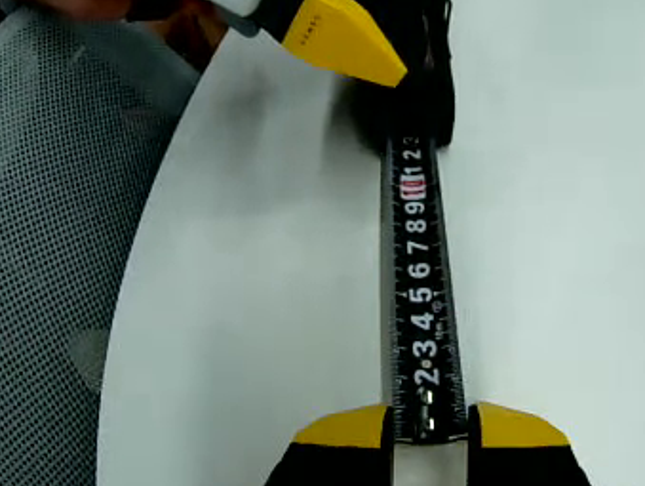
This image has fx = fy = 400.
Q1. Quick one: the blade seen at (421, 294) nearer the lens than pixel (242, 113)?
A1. Yes.

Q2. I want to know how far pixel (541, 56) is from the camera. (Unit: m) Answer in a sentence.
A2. Looking through the camera, pixel (541, 56) is about 0.200 metres away.

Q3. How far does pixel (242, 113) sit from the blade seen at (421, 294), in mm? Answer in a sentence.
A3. Pixel (242, 113) lies at a distance from the blade seen at (421, 294) of about 182 millimetres.

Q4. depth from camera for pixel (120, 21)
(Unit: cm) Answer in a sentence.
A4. In camera coordinates, pixel (120, 21) has a depth of 26.2 centimetres.

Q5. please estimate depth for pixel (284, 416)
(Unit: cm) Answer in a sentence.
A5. Pixel (284, 416) is at a depth of 15.0 centimetres.

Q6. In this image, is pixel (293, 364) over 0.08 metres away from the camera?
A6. Yes.

